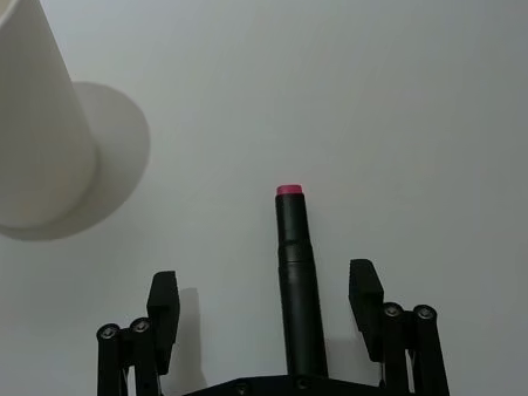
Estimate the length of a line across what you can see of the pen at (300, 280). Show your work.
Physical size ≈ 1.5 cm
Opposite edges: (280, 283), (316, 279)
Size in pixels = √((316 - 280)² + (283 - 279)²) = 36 px
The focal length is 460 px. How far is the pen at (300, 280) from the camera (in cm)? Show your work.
Depth = focal length × physical size / size in pixels = 460 × 1.5 / 36 = 19.2 cm
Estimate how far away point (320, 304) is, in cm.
18.7
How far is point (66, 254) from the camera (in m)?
0.22
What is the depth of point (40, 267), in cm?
21.7
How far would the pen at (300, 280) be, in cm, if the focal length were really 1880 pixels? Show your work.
Depth = focal length × physical size / size in pixels = 1880 × 1.5 / 36 = 78.3 cm
